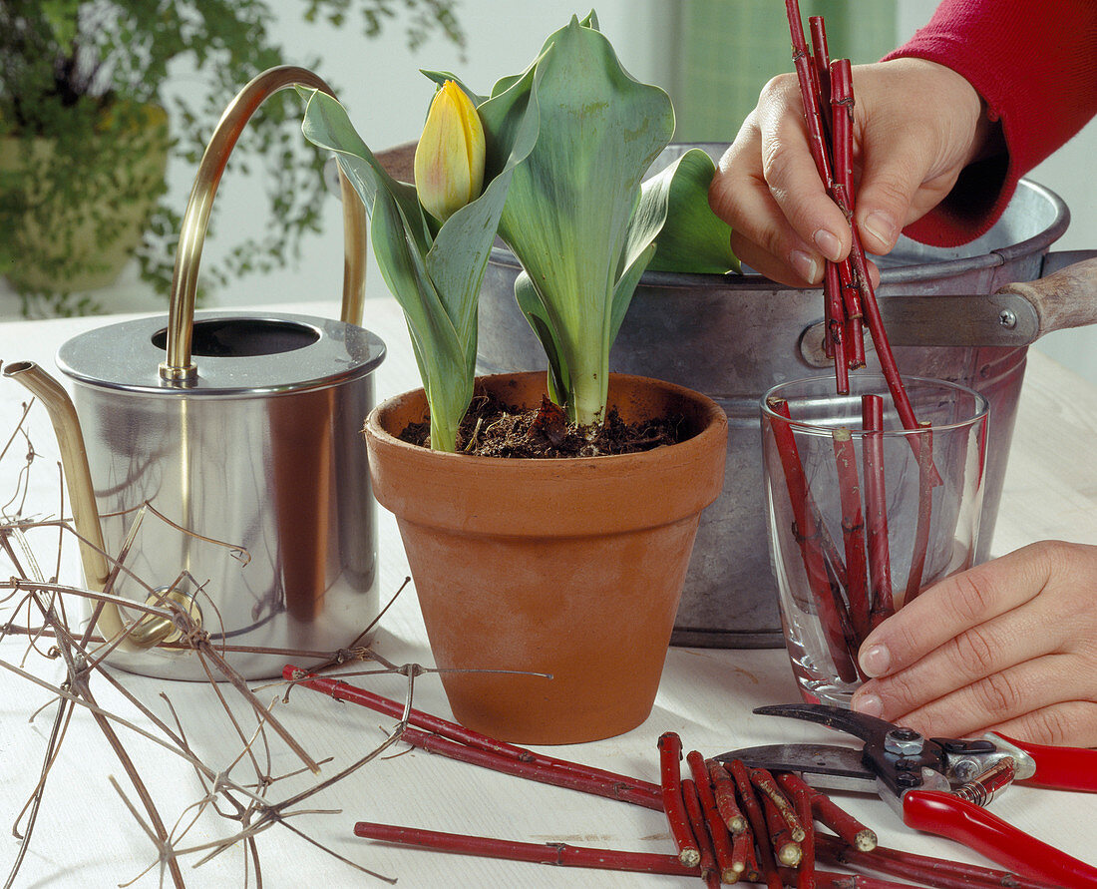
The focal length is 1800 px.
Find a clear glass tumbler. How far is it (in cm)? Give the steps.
Location: (864, 512)
Edge pixels: (808, 699), (907, 380)
Size in the image = √((907 - 808)² + (699 - 380)²) = 334 px
True size ≈ 12.1 cm
Distance from the camera = focal length · true size / size in the image = 1800 · 12.1 / 334 = 65.2 cm
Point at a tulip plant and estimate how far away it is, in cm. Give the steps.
Location: (538, 208)
Edge pixels: (403, 306), (672, 112)
Size in the image = √((672 - 403)² + (306 - 112)²) = 332 px
True size ≈ 11.5 cm
Distance from the camera = focal length · true size / size in the image = 1800 · 11.5 / 332 = 62.3 cm
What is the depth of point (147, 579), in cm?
69.1
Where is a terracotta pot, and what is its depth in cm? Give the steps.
Location: (549, 561)
Edge pixels: (520, 742), (612, 376)
Size in the image = √((612 - 520)² + (742 - 376)²) = 377 px
True size ≈ 13.3 cm
Distance from the camera = focal length · true size / size in the image = 1800 · 13.3 / 377 = 63.5 cm
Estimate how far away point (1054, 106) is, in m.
0.779
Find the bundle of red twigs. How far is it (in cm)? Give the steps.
Location: (694, 814)
Edge pixels: (283, 671), (1040, 886)
Size in the image = √((1040 - 283)² + (886 - 671)²) = 787 px
True size ≈ 25.7 cm
Distance from the camera = focal length · true size / size in the image = 1800 · 25.7 / 787 = 58.8 cm
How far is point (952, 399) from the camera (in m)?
0.673
